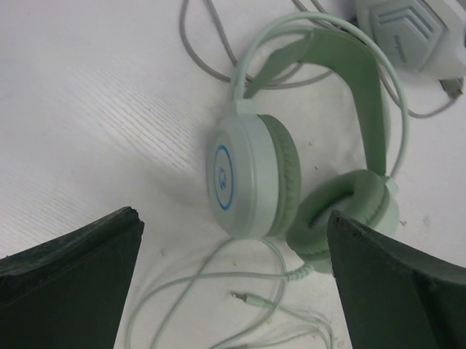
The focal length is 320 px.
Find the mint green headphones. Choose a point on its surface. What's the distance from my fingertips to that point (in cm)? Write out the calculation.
Where the fingertips would meet: at (231, 214), depth ≈ 14.9 cm
Mint green headphones: at (253, 159), depth ≈ 21.1 cm
Forward = object depth − fingertip depth = 21.1 − 14.9 = 6.2 cm
Right of the fingertips ≈ 1.3 cm
Down from the fingertips ≈ -2.9 cm
Total distance = √(forward² + right² + down²) = √(6.2² + 1.3² + (-2.9)²) = 7.0 cm
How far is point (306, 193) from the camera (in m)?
0.33
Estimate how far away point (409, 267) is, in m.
0.08
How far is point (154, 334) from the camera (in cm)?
29.3
